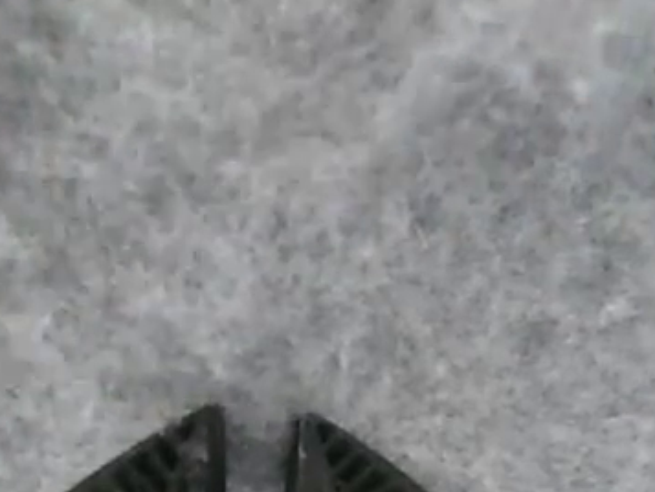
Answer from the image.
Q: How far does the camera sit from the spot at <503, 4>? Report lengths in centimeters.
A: 10.8 centimeters
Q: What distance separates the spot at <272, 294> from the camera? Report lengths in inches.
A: 4.5 inches
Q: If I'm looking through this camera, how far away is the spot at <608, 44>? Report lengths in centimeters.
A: 11.1 centimeters
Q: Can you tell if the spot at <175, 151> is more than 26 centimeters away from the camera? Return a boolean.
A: false
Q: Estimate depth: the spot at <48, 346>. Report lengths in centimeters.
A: 11.1 centimeters
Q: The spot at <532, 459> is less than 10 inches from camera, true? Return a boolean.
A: true
